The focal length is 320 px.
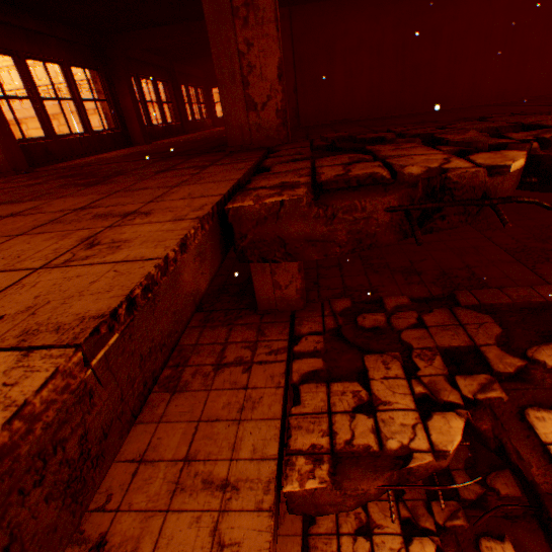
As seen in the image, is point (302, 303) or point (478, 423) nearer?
point (478, 423)

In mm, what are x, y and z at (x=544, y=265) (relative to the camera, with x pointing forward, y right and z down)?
(6718, 5743, -202)

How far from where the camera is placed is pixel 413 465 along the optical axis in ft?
10.9

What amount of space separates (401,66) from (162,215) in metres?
9.26

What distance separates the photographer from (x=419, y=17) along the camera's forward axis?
8190mm

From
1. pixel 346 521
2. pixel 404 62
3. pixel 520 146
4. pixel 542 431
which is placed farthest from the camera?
pixel 404 62

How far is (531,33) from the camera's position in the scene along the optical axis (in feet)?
26.5

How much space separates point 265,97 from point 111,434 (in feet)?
16.2

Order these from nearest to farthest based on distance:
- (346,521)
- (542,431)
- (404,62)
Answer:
(542,431) → (346,521) → (404,62)

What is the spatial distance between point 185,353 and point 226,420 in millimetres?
1759

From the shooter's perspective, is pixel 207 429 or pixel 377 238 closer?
pixel 377 238

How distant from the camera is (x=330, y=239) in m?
2.03

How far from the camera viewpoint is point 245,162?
12.5 feet

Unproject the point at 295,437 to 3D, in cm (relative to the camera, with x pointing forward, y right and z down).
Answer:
(385, 24, 197)

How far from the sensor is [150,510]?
3.31 metres

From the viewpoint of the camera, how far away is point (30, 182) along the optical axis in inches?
179

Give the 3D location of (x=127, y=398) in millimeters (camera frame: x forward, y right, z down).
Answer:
(1010, -462, 385)

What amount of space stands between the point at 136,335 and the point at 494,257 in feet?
27.4

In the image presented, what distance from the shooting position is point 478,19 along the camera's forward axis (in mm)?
8089

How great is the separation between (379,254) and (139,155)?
592cm

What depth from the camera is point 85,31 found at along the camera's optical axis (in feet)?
27.6

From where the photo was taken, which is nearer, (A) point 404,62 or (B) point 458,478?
(B) point 458,478

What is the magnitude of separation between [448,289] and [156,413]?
5.72 meters
